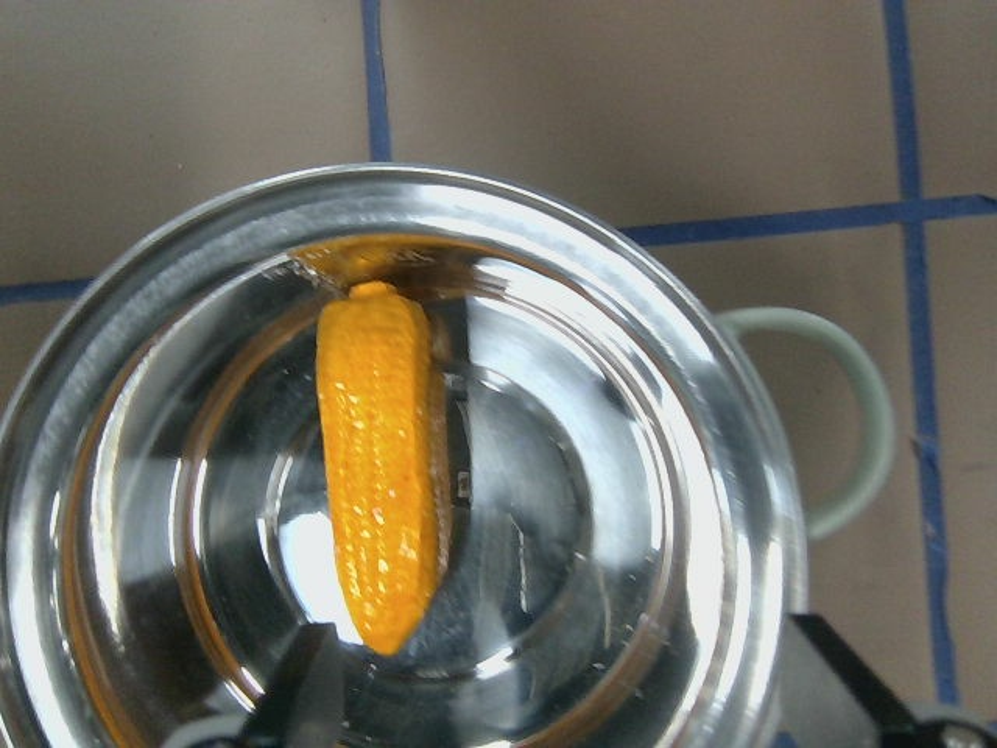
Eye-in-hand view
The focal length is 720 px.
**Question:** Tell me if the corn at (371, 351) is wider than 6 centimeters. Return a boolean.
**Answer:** False

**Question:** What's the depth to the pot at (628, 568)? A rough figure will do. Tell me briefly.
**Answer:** Looks like 28 centimeters.

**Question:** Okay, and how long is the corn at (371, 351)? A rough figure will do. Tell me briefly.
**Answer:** 13 centimeters, roughly.

